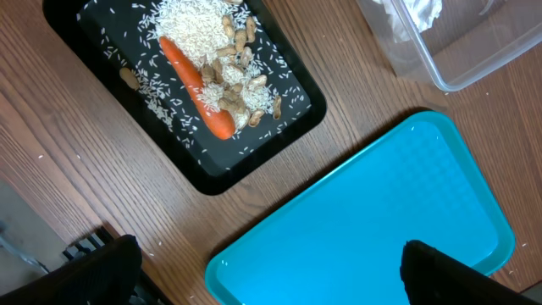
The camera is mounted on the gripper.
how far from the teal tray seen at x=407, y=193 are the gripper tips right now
Around 36.4 centimeters to the teal tray seen at x=407, y=193.
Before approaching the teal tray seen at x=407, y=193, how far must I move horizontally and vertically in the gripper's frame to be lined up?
To line the gripper up with the teal tray seen at x=407, y=193 in its own frame, it should move 19.8 centimeters right and 15.6 centimeters down.
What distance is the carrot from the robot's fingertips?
The carrot is 24.7 centimeters away.
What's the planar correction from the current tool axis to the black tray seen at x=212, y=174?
Aligning the claw with the black tray seen at x=212, y=174 in the tool frame takes 8.0 centimeters left and 11.6 centimeters down.
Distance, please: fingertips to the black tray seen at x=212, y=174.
That's about 28.4 centimeters.
